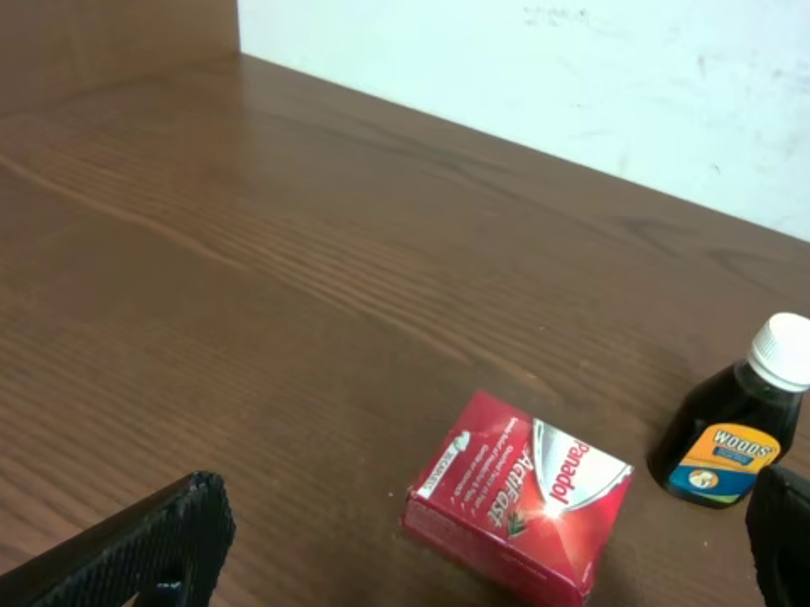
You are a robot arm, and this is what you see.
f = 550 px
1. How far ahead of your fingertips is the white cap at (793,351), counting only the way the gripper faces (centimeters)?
12.8 centimeters
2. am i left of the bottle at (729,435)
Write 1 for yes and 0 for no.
1
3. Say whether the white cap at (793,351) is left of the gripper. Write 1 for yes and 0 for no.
0
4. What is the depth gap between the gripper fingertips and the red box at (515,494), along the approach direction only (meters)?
0.109 meters
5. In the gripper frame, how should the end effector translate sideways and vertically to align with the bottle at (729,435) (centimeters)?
Right: 12.1 centimeters; down: 9.8 centimeters
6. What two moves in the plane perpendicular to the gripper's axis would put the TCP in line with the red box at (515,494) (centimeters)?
Right: 1.8 centimeters; down: 10.9 centimeters
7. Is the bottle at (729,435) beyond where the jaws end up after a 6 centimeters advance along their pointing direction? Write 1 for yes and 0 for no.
1
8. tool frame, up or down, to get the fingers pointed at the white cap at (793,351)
Down
